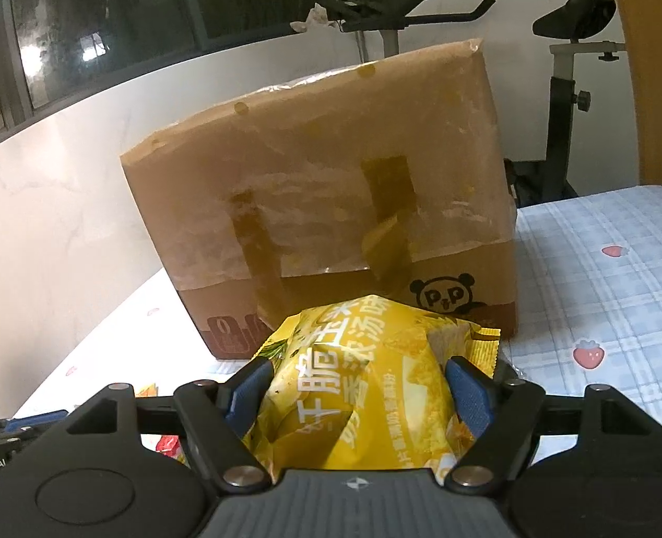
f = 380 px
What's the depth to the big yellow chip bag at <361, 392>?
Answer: 11.2 cm.
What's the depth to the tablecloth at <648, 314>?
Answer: 24.3 cm.
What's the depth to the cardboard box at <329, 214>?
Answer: 27.2 cm.
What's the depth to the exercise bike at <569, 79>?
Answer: 75.2 cm.
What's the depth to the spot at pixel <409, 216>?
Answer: 25.8 cm.
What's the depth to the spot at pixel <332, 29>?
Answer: 143.7 cm.
